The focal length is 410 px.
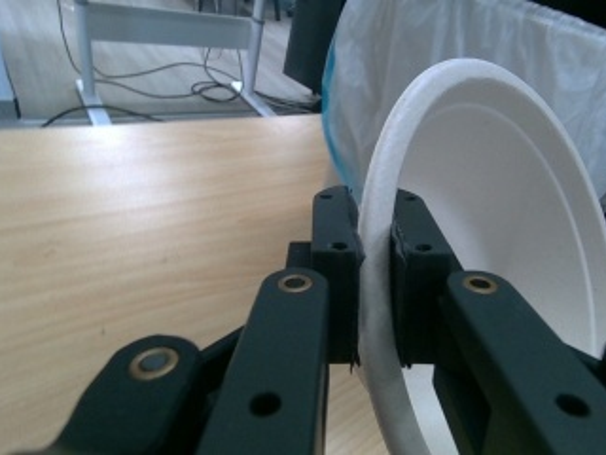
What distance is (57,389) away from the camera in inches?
10.08

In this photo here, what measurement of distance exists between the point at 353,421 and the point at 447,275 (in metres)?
0.230

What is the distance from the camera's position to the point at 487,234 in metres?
0.196

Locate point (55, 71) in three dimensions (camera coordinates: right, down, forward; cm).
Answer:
(-115.0, -73.1, 201.3)

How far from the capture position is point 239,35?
80.56 inches

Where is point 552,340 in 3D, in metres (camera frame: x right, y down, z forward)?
(0.037, 0.017, 0.058)

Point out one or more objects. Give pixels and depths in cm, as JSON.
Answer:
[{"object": "white bag", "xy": [525, 57], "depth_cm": 22.9}, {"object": "wooden worktop", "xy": [127, 217], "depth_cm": 38.4}, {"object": "white bowl", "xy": [493, 200], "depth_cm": 19.1}]

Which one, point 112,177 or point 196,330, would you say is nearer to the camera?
point 196,330

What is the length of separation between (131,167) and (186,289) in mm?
177

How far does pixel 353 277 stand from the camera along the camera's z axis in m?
0.083

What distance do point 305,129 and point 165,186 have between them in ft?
0.825

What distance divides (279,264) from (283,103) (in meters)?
2.044

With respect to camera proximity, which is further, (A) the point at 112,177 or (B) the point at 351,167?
(A) the point at 112,177

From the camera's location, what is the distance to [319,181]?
50.6 centimetres

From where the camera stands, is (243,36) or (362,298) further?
(243,36)

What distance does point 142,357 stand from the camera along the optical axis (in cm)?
6.3

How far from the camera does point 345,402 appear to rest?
0.933 ft

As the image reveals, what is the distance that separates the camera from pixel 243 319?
0.322 metres
